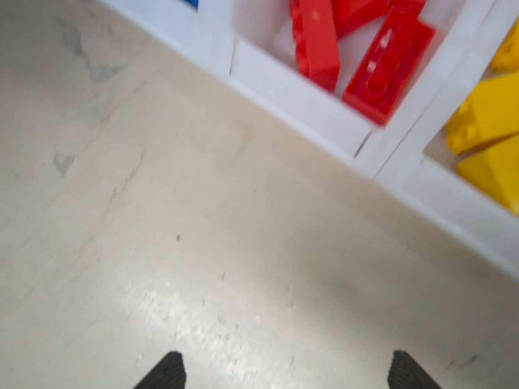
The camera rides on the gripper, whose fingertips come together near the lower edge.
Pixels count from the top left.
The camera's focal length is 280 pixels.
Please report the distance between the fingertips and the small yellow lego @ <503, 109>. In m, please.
Approximately 0.176 m.

